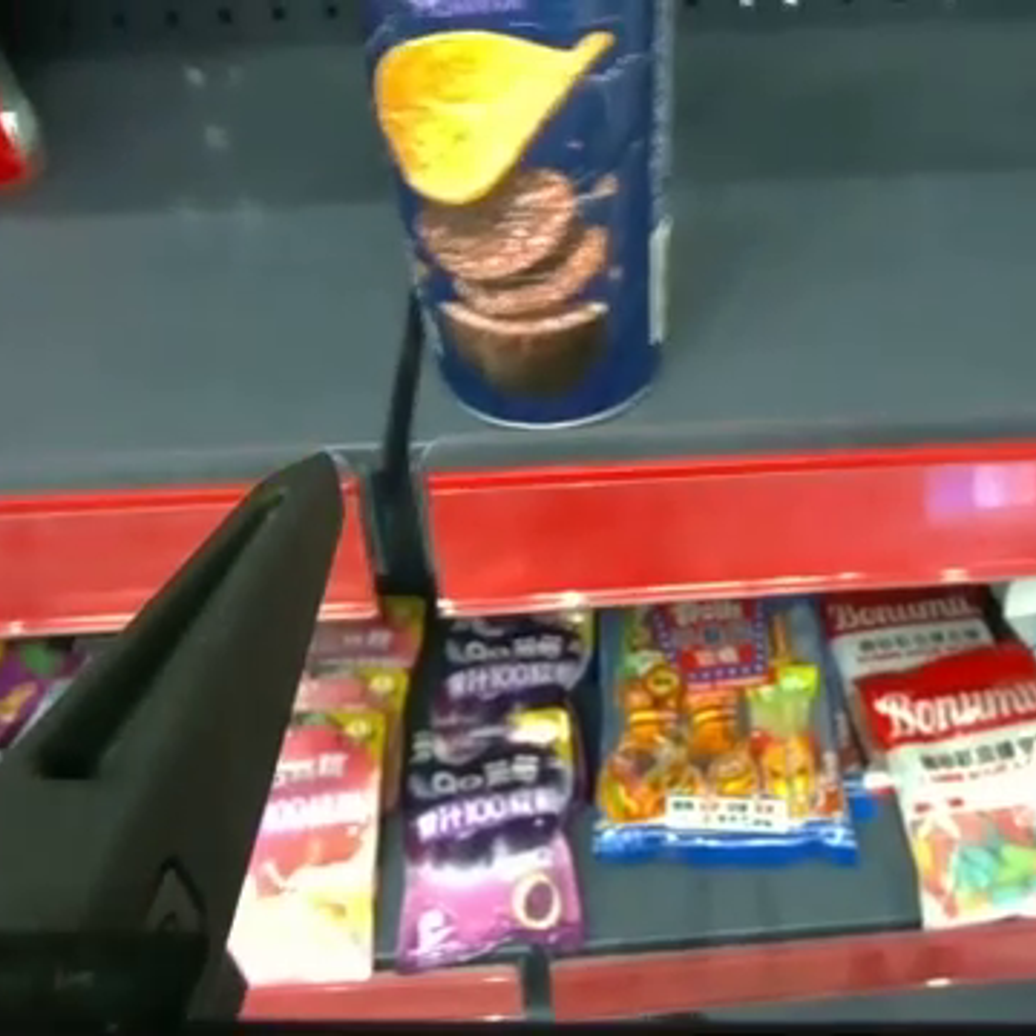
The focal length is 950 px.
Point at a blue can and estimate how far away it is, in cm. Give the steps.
Pixel: (519, 200)
Edge pixels: (404, 214), (666, 214)
Apparent size = 666 - 404 = 262 px
True size ≈ 6.3 cm
Distance from the camera = focal length × true size / apparent size = 950 × 6.3 / 262 = 22.8 cm
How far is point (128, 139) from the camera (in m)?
0.38
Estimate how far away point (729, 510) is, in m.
0.25
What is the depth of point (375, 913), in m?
0.57
